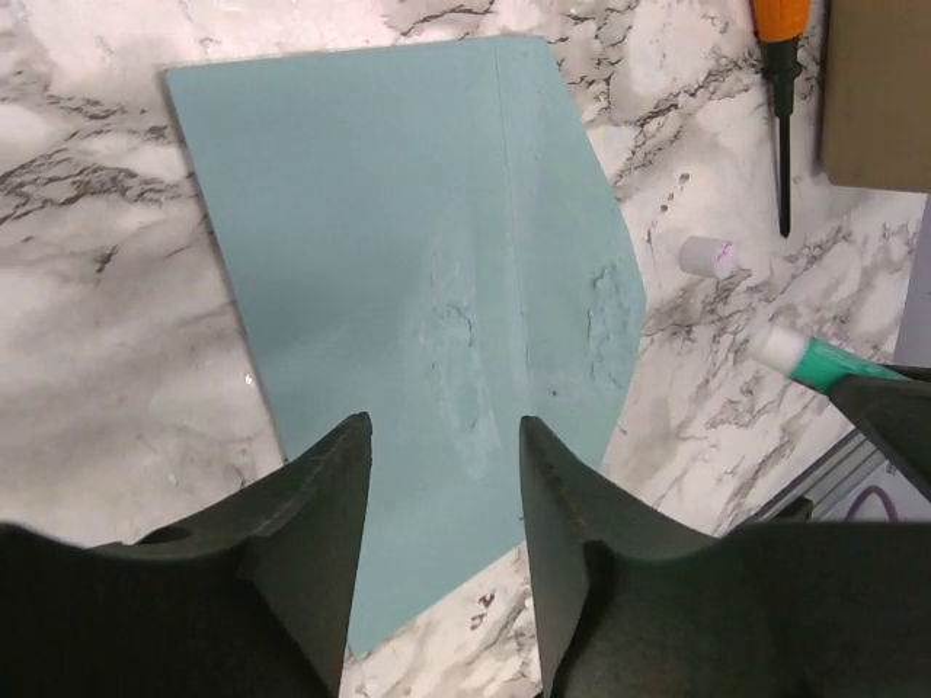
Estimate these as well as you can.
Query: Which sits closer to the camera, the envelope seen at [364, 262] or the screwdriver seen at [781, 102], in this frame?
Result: the envelope
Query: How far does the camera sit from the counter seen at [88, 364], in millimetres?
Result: 152 mm
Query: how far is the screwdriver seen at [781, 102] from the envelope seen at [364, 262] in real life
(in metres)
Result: 0.258 m
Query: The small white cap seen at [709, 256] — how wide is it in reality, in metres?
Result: 0.021 m
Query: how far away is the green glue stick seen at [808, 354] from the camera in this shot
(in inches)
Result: 8.7 in
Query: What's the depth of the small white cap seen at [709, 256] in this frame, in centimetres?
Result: 29.0 cm
